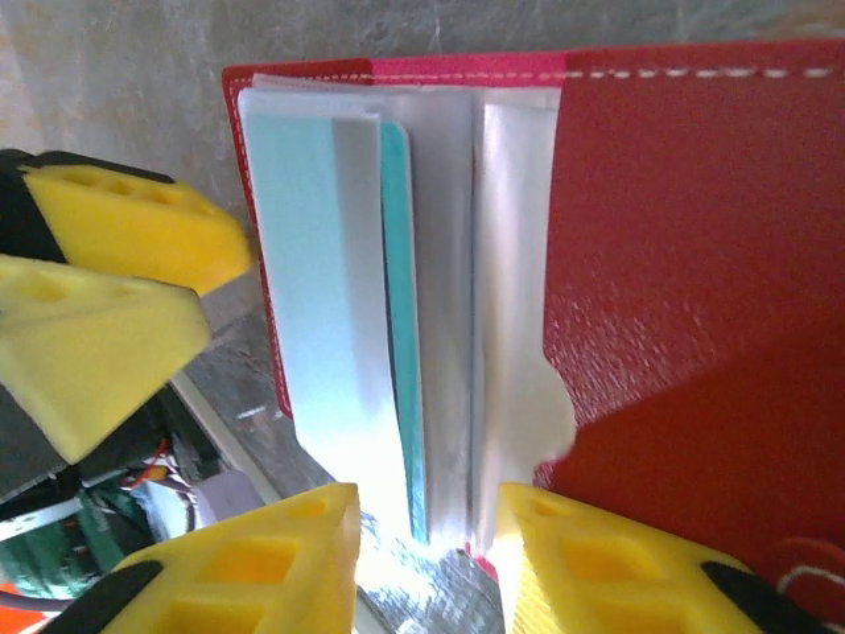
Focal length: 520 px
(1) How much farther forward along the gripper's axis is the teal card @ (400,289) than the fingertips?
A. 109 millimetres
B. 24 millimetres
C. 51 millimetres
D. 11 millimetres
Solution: D
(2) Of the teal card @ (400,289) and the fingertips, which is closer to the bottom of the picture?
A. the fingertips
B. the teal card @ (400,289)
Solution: A
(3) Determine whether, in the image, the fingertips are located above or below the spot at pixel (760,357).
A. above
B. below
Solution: B
